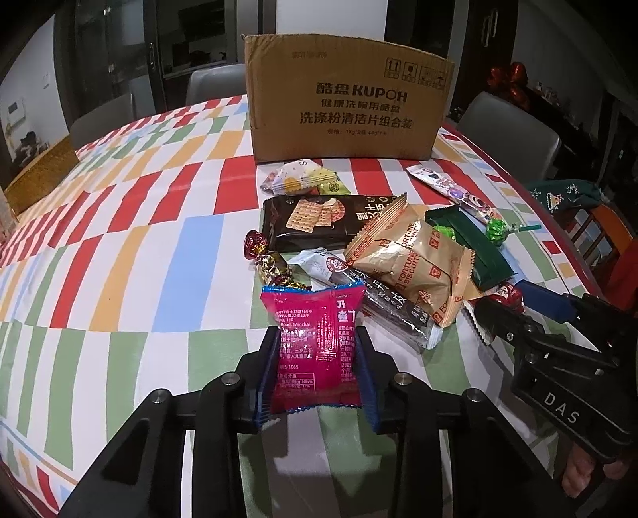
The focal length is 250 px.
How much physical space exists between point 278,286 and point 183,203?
15.9cm

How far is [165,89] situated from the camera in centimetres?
101.4

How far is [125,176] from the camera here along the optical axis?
0.867ft

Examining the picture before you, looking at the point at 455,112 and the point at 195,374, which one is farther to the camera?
the point at 455,112

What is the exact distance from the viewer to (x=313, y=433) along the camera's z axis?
10.4 cm

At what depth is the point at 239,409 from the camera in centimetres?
6.3

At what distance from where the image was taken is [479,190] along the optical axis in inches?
10.23

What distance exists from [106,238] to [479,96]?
1.049m

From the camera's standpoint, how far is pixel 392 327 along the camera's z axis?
141 mm

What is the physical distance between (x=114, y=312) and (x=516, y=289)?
303 millimetres

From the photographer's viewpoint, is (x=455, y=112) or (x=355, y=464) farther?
(x=455, y=112)

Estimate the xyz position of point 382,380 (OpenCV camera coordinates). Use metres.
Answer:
(0.023, 0.037, 0.075)

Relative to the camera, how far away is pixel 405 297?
143mm

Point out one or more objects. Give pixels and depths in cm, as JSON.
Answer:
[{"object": "black cracker pack", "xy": [319, 223], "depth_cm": 17.3}, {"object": "pink snack packet", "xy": [315, 339], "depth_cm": 10.4}]

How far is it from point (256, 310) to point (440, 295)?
0.366 feet

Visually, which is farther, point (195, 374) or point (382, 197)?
point (382, 197)

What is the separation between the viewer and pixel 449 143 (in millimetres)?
359

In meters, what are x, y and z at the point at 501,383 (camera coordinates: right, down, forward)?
(0.123, 0.074, 0.115)
